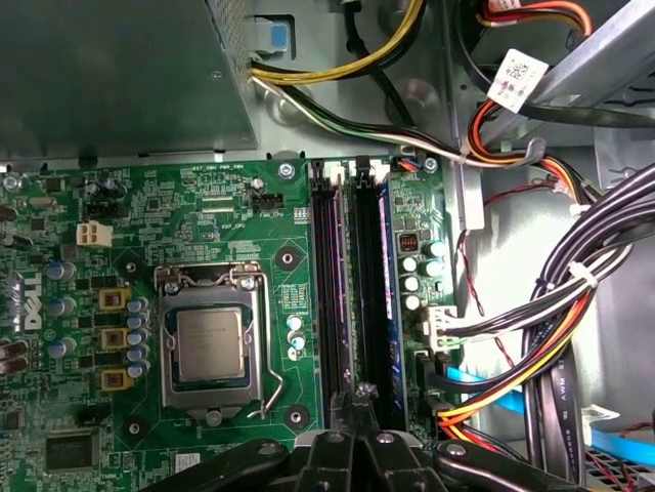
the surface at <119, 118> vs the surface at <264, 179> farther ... The surface at <264, 179>.
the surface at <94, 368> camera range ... 18.9cm.
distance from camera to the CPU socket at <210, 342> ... 18.8cm.
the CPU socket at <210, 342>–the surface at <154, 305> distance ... 3.3cm.
